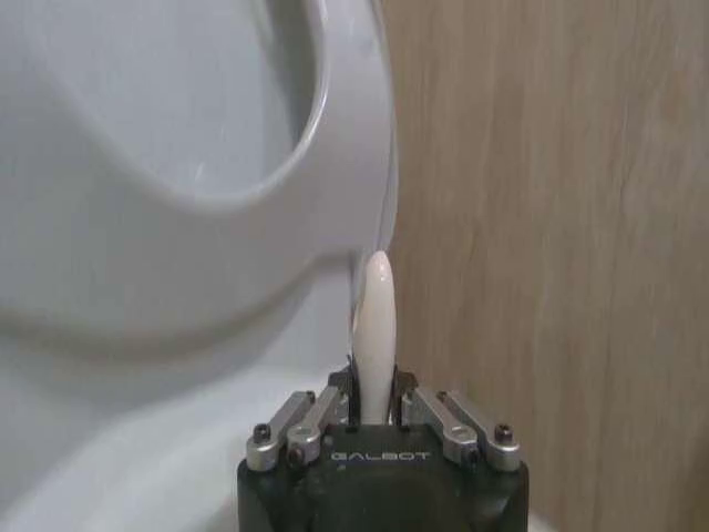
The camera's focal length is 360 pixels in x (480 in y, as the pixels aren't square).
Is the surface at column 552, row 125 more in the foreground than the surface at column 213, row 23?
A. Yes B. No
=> B
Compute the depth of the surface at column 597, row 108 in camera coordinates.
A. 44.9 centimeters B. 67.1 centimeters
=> A
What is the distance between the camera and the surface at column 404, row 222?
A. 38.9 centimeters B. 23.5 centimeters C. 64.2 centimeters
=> C
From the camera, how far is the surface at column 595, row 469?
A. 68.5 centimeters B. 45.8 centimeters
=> B
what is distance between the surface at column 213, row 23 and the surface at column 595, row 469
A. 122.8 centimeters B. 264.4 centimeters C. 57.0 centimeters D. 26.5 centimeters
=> C
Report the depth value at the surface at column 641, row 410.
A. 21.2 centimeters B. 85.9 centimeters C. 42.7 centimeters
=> C
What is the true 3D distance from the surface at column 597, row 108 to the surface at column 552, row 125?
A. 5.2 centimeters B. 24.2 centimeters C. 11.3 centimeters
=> A
